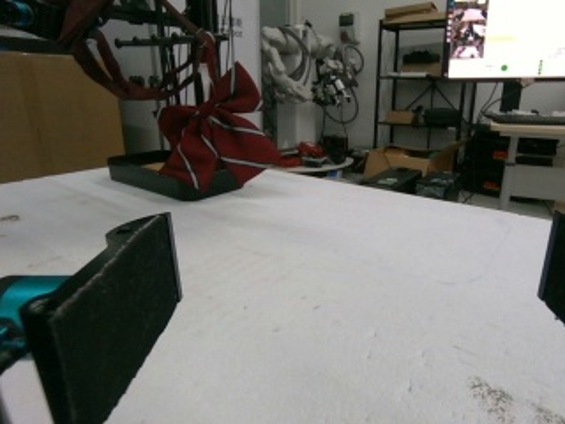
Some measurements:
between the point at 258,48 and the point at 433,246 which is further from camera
the point at 258,48

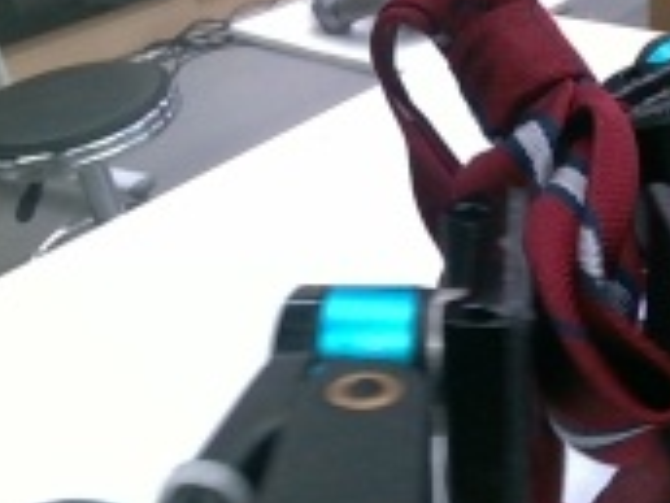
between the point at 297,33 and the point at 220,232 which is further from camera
the point at 297,33

